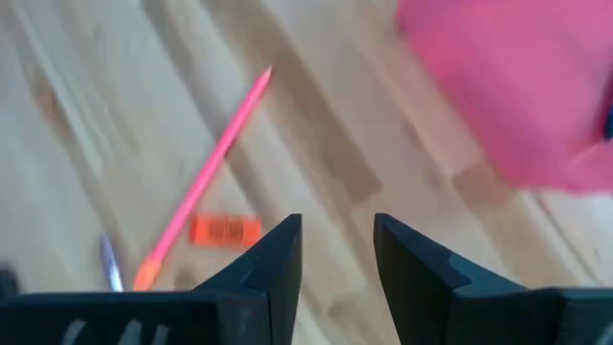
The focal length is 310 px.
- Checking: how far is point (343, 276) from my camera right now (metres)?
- 0.215 m
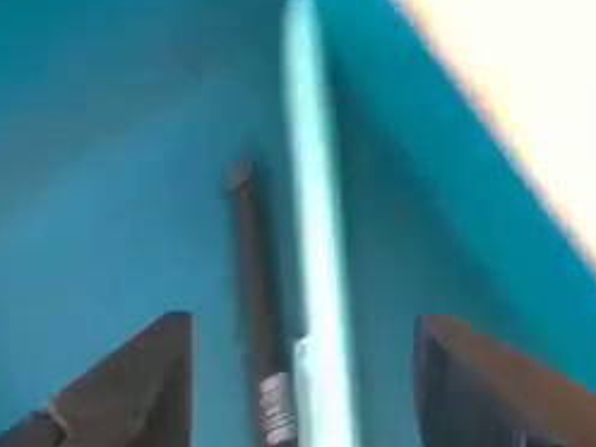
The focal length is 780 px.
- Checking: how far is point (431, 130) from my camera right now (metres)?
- 0.195 m
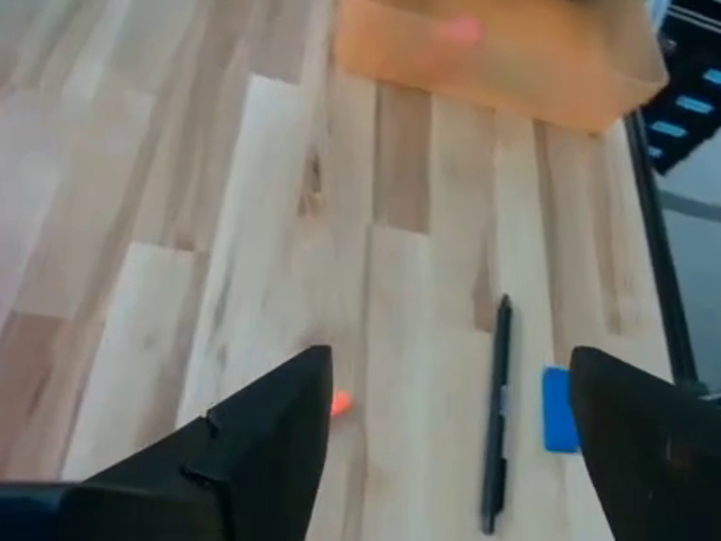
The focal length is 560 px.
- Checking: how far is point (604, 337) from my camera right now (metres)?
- 0.376 m
